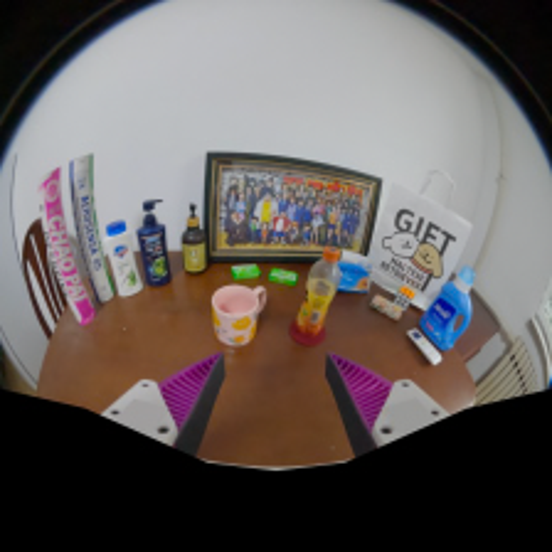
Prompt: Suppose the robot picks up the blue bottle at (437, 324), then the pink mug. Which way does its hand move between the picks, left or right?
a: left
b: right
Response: a

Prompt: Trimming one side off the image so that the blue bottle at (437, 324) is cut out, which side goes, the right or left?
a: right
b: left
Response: a

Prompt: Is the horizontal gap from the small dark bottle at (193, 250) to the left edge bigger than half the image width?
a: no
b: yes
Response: a

